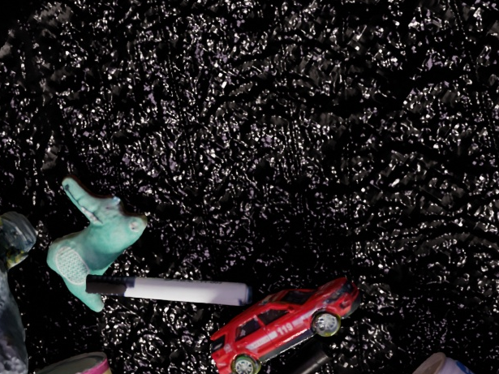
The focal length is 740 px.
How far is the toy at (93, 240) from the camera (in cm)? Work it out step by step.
Opposite edges: (118, 197), (69, 291)
Real size ≈ 8.4 cm
Apparent size = sqrt((118 - 69)^2 + (291 - 197)^2) = 106 px
Depth = focal length * real size / apparent size = 740 * 8.4 / 106 = 58.6 cm
